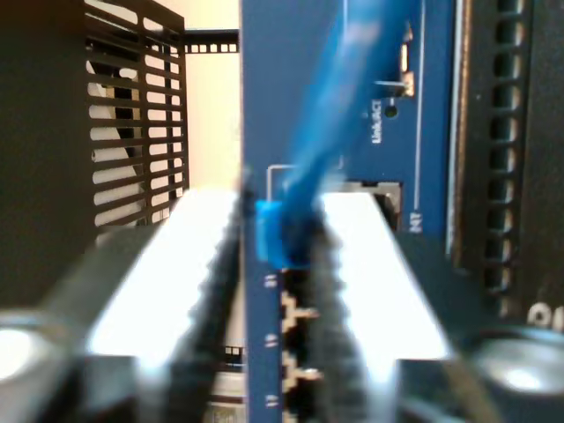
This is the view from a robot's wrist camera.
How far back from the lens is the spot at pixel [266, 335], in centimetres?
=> About 13.2 centimetres.
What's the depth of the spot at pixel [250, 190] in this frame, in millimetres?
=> It's roughly 129 millimetres from the lens.
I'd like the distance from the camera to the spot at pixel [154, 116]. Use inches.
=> Depth: 21.7 inches.
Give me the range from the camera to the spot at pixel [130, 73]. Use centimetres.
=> Around 46.1 centimetres.
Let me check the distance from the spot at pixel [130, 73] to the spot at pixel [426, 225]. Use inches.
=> About 15.5 inches, straight-line.
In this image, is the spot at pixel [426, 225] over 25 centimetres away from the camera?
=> No
